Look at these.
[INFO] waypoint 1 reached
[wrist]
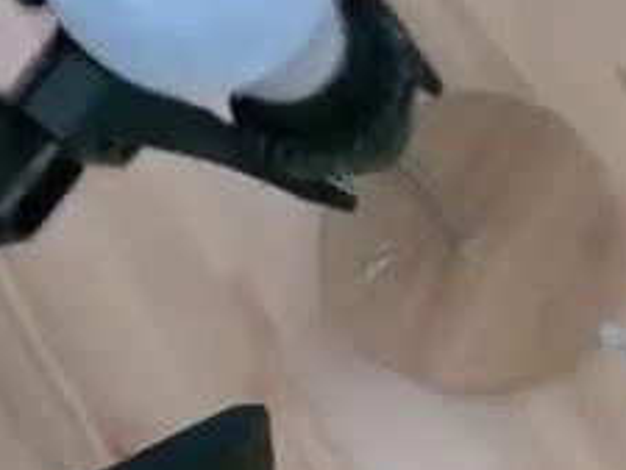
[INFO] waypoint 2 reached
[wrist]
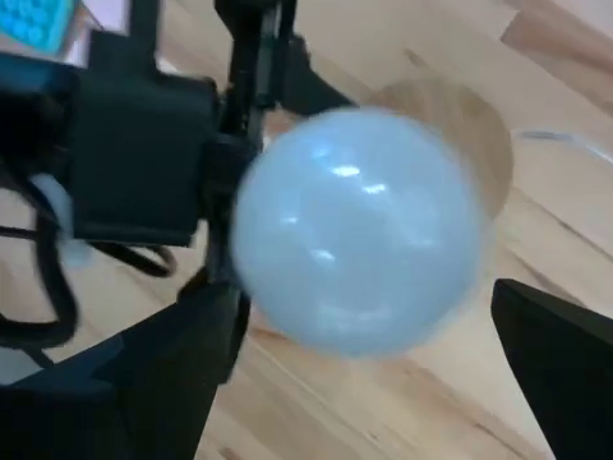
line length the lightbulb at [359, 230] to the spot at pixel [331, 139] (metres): 0.021
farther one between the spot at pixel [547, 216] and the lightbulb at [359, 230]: spot at pixel [547, 216]
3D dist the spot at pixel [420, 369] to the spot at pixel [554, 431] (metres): 0.337
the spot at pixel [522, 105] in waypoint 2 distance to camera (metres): 0.345
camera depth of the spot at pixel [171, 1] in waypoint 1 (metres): 0.185
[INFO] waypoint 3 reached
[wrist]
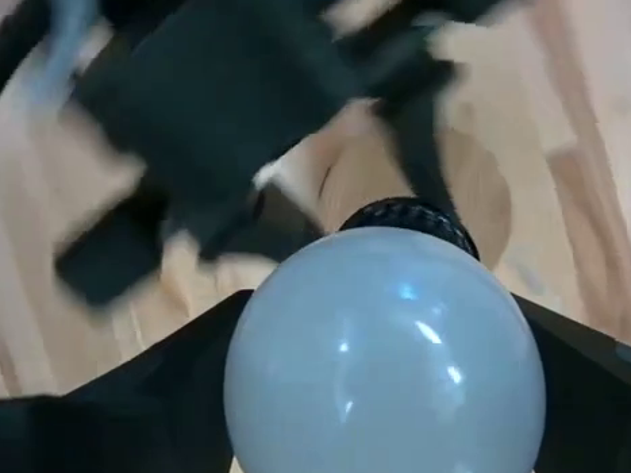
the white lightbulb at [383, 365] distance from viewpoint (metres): 0.072
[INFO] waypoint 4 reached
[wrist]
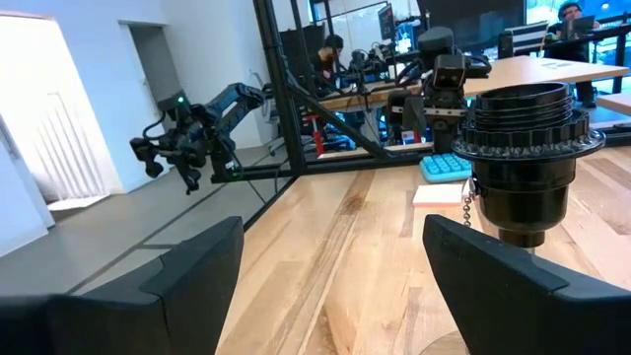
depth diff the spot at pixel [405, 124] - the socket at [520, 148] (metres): 0.429
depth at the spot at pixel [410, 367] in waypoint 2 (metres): 0.401
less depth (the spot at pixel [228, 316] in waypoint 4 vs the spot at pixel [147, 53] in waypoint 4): spot at pixel [228, 316] in waypoint 4
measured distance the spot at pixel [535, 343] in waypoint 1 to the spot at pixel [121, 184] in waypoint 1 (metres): 0.237
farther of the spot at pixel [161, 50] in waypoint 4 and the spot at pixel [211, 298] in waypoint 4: spot at pixel [161, 50] in waypoint 4
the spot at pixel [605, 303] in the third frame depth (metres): 0.348
